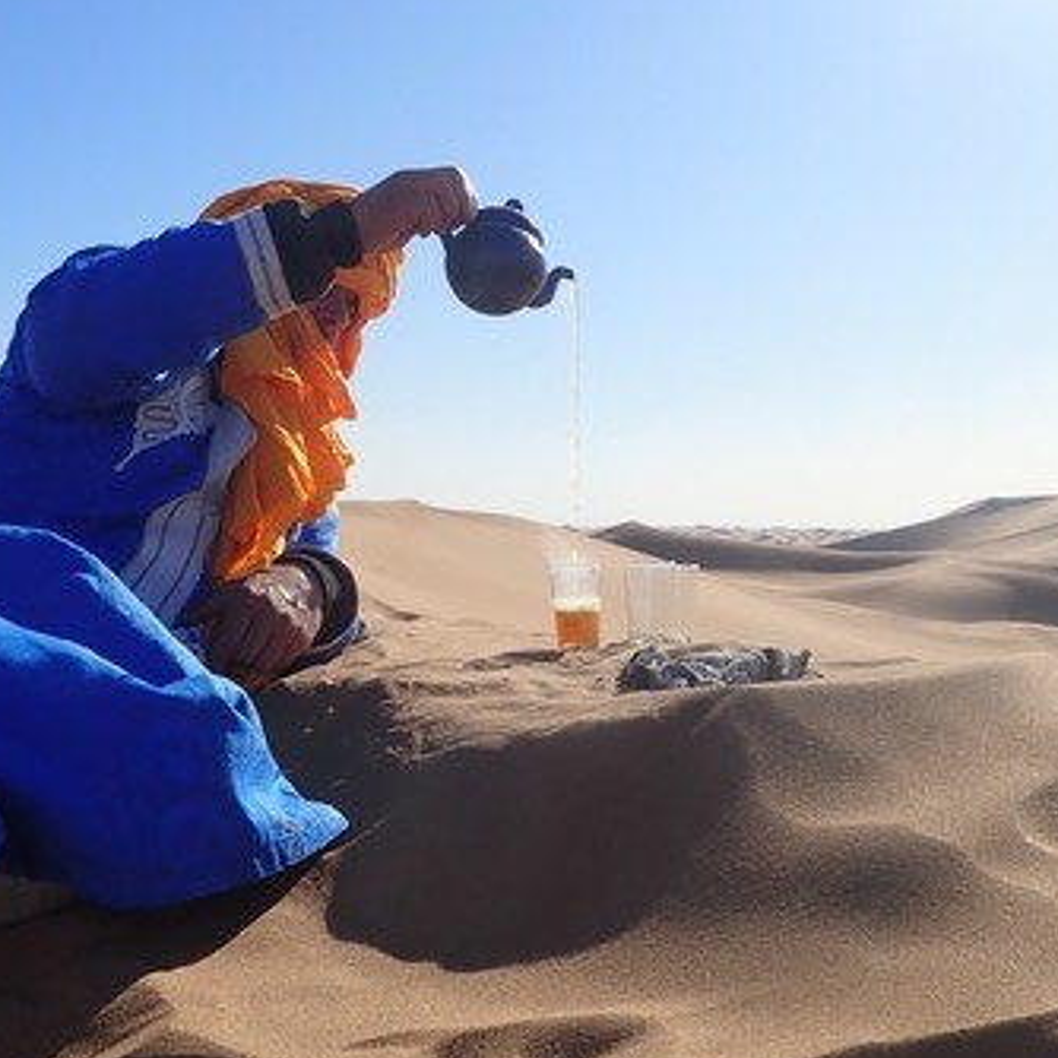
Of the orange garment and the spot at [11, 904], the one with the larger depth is the orange garment.
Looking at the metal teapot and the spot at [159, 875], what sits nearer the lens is the spot at [159, 875].
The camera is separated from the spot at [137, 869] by 7 ft.
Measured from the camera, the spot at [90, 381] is 9 ft away.
